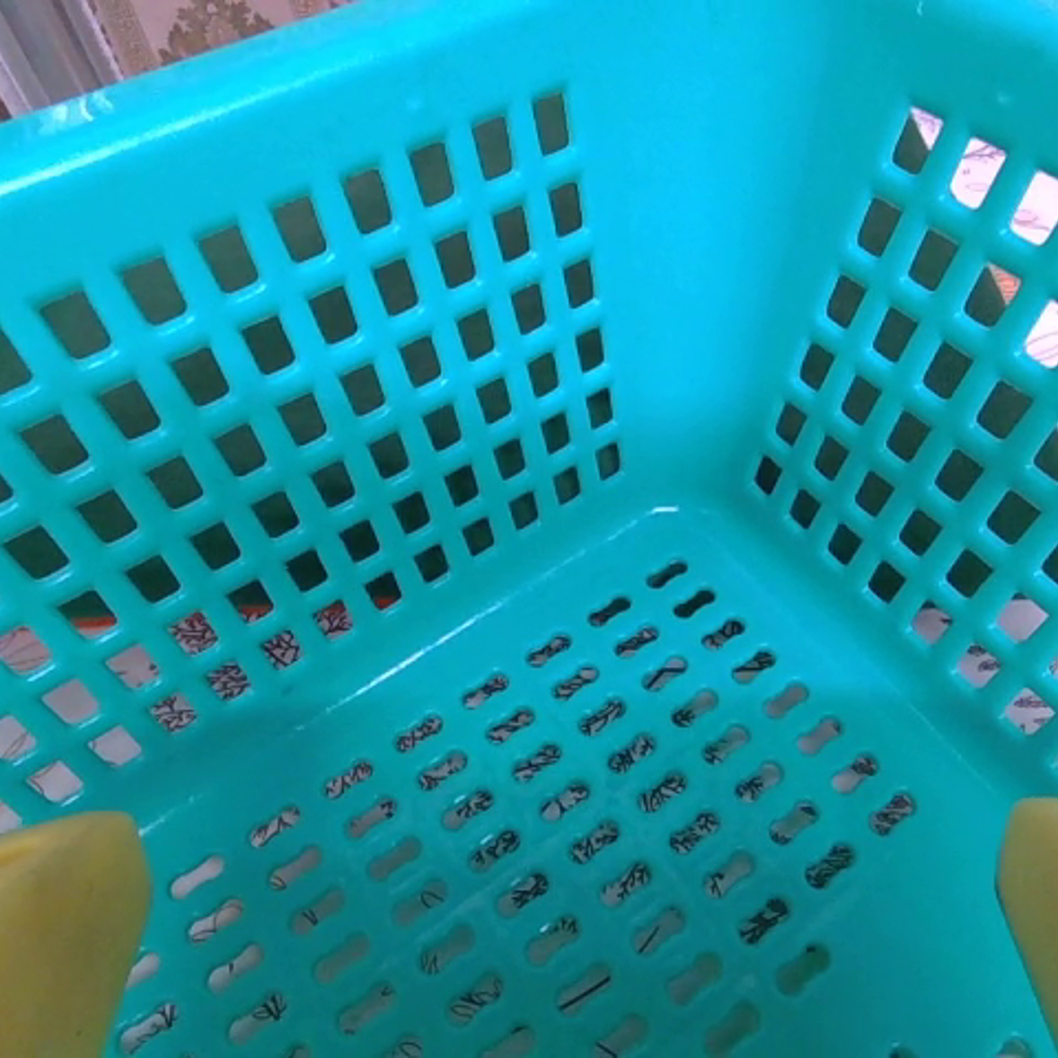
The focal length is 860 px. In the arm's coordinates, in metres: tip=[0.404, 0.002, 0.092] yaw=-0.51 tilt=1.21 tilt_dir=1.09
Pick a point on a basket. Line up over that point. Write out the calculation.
Basket: pixel (554, 640)
Going straight down, the gripper lands at: (616, 1032)
Error right in the image ≈ -0.011 m
Error up in the image ≈ 0.085 m
Image right, in the arm's axes = (cos(yaw), sin(yaw)) = (cos(-0.51), sin(-0.51)) = (0.873, -0.488)
Image up, in the arm's axes = (-sin(yaw), cos(yaw)) = (0.488, 0.873)
Move = error right × image right + error up × image up = -0.011 × (0.873, -0.488) + 0.085 × (0.488, 0.873) = (0.032, 0.080) m
Goal = tip + move = (0.404, 0.002) + (0.032, 0.080) = (0.436, 0.082) m
Length of the move = √(0.032² + 0.080²) = 0.086 m
Already lined up (within 0.02 m)? 0.086 ≥ 0.02, so no
